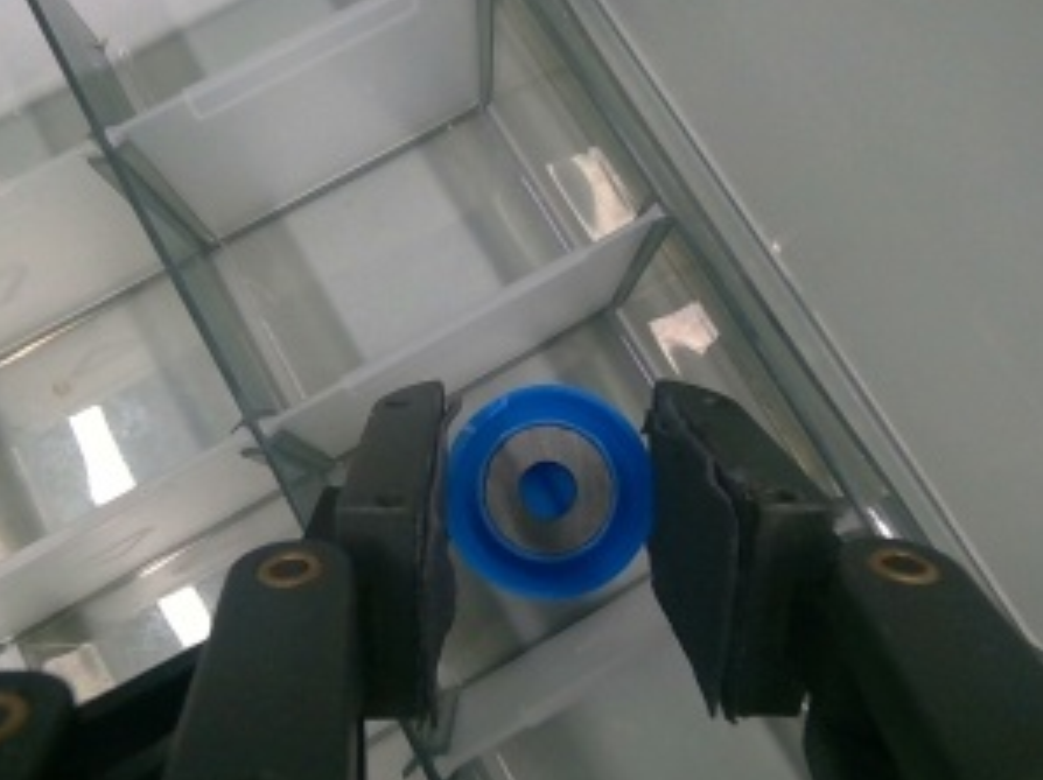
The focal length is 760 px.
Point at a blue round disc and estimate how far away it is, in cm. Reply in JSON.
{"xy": [547, 564], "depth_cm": 8.8}
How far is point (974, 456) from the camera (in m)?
0.141
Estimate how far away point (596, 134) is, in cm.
15.2
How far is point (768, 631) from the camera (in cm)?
7.2
